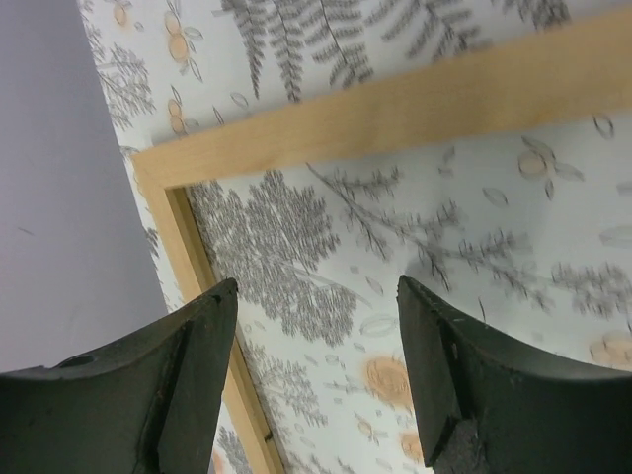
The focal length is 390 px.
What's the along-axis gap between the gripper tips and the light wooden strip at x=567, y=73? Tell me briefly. About 0.5 cm.
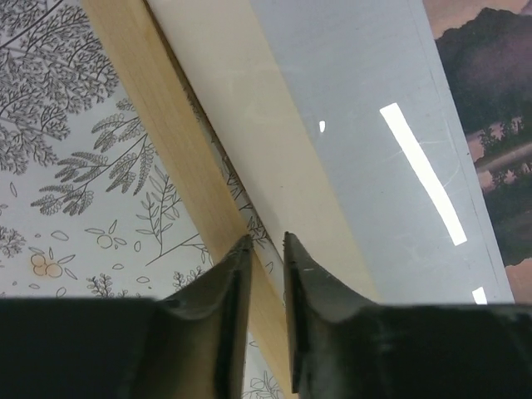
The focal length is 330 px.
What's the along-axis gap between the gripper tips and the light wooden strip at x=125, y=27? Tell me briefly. About 5.5 cm.
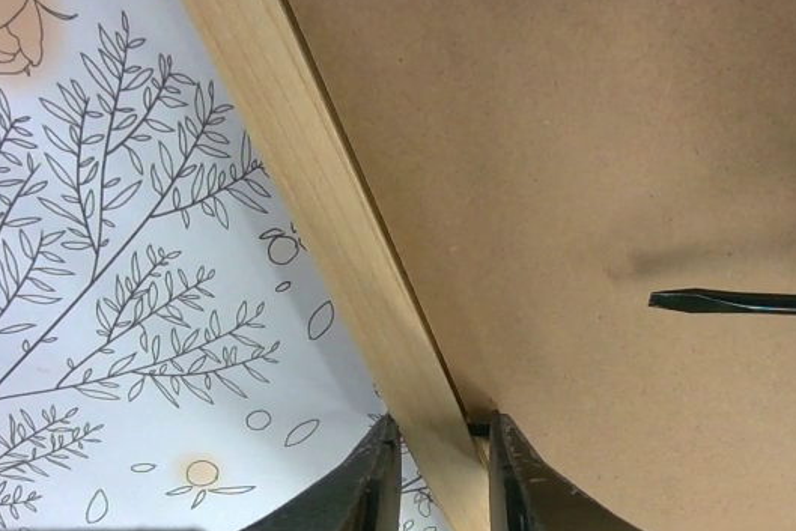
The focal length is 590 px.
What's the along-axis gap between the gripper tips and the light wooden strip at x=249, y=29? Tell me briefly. About 2.7 cm.
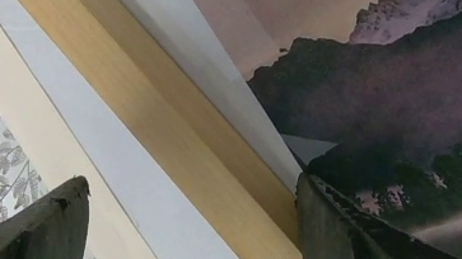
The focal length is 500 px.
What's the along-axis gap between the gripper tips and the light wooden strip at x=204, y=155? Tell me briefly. About 1.0 cm.
